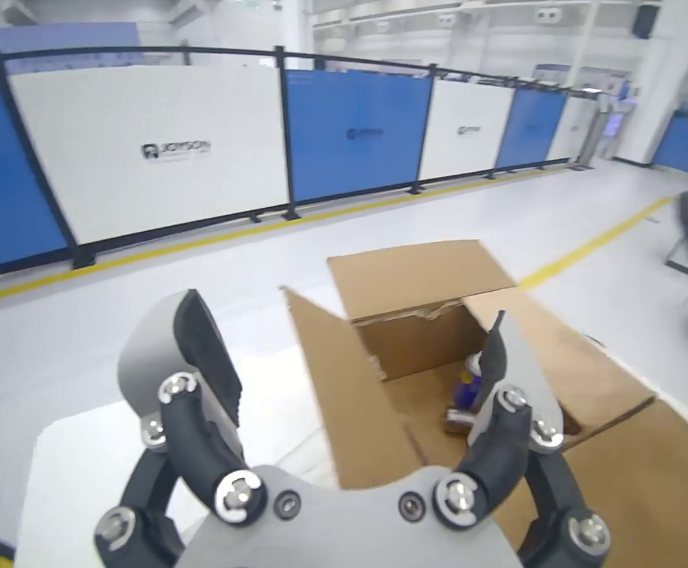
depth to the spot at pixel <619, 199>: 335.4 centimetres
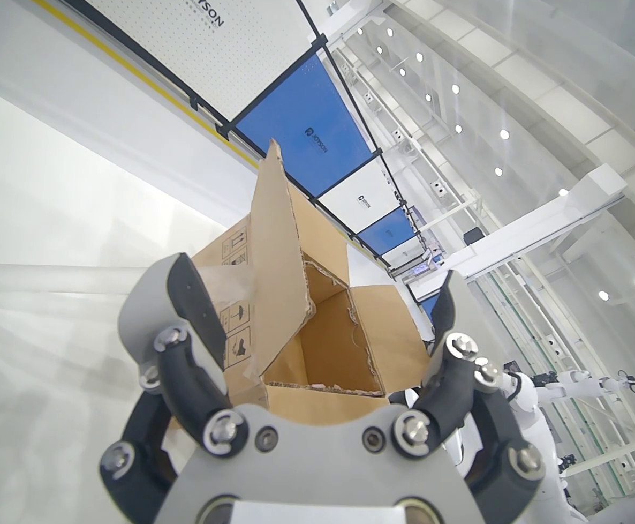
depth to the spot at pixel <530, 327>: 623.1 centimetres
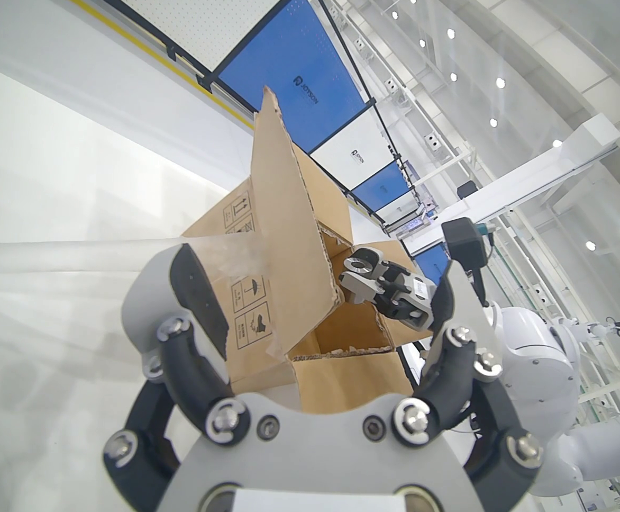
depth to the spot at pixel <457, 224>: 26.5 centimetres
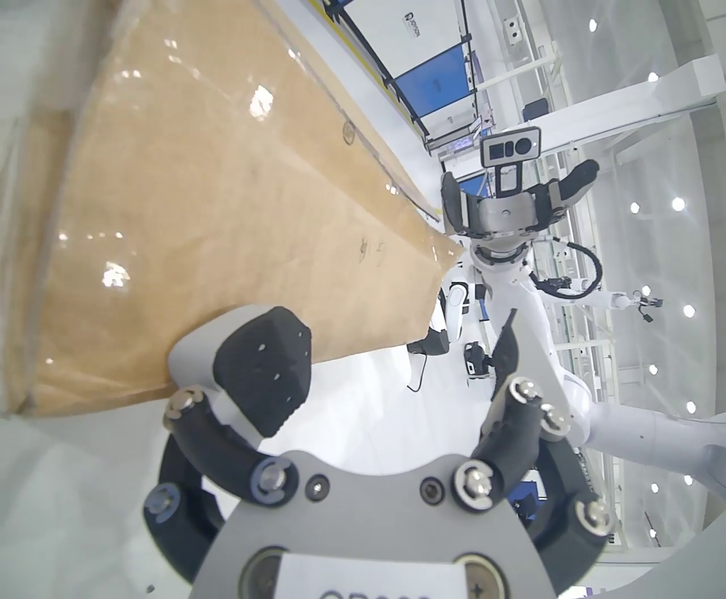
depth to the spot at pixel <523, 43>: 493.8 centimetres
